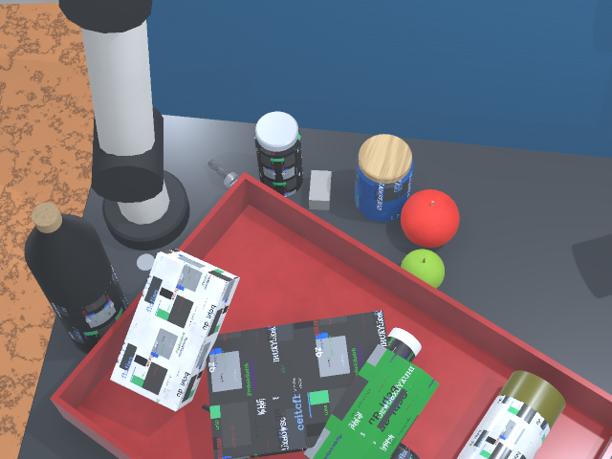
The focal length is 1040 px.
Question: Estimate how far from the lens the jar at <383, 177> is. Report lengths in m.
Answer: It's about 1.38 meters away.

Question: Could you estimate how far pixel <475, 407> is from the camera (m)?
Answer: Pixel <475, 407> sits about 1.35 meters away.

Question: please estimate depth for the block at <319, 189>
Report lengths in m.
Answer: About 1.48 meters from the camera.

